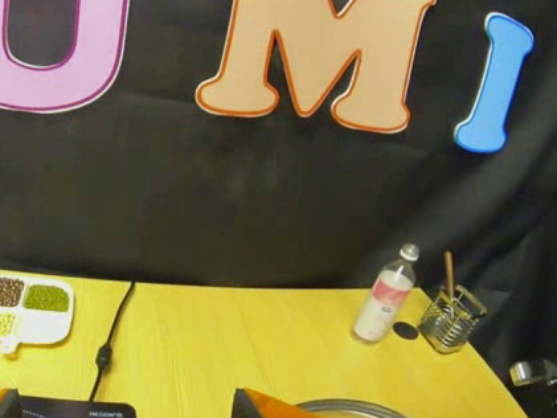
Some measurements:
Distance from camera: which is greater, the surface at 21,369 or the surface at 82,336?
The surface at 82,336
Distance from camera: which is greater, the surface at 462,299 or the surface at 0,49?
The surface at 462,299
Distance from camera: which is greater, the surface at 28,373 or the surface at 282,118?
The surface at 282,118
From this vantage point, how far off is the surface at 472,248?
914 millimeters
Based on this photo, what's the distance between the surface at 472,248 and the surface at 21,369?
926 millimeters
